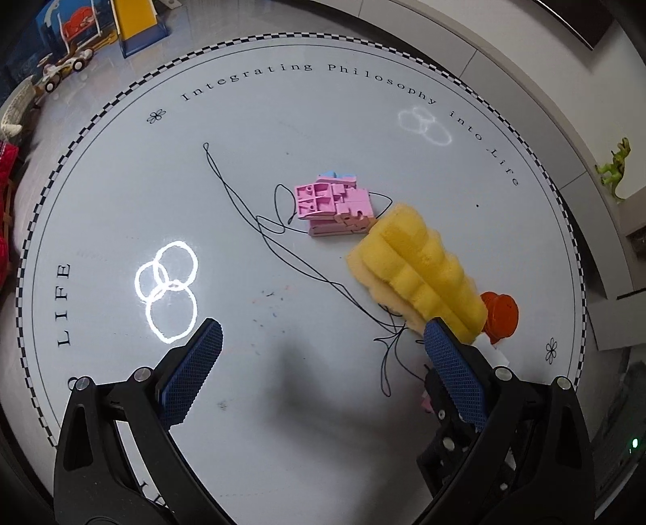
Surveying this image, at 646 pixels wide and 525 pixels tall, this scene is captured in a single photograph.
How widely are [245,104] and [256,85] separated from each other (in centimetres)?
3.8

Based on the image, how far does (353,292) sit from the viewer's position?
0.570 ft

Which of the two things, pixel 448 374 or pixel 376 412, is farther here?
pixel 376 412

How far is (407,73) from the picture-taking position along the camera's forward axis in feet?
0.899

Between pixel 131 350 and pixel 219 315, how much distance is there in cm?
8.1

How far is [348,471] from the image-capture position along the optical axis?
0.441 feet

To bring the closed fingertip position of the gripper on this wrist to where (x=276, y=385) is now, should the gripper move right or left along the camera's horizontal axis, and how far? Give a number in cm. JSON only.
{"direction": "left", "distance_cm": 3.2}

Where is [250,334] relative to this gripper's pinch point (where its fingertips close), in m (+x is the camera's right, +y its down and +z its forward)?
(-0.050, 0.015, 0.025)

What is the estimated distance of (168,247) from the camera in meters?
0.162

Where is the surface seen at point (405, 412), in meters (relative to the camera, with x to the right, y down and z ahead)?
(0.060, 0.115, 0.154)

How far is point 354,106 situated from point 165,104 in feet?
0.710

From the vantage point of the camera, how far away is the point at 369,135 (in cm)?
22.0

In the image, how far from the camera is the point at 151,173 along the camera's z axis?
176 mm

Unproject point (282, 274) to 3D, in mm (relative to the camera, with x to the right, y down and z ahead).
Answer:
(-29, 11, 170)

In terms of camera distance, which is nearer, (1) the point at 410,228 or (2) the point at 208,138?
(1) the point at 410,228

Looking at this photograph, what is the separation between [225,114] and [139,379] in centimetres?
23.8

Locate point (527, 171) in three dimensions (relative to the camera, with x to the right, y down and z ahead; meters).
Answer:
(0.295, -0.127, 0.260)

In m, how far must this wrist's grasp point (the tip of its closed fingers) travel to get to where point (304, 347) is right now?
0.039

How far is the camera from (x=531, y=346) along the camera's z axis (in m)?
0.185

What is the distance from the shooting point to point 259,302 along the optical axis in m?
0.162

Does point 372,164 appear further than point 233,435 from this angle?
Yes

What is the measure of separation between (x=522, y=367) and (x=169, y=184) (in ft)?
1.232

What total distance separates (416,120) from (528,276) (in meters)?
0.216

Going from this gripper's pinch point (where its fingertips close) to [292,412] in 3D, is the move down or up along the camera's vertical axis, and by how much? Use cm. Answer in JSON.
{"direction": "down", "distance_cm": 6.8}

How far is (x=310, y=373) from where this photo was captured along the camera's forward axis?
15.4 centimetres

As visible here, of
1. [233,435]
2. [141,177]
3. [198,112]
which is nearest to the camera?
[233,435]

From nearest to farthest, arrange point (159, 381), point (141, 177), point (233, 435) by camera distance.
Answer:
point (159, 381), point (233, 435), point (141, 177)
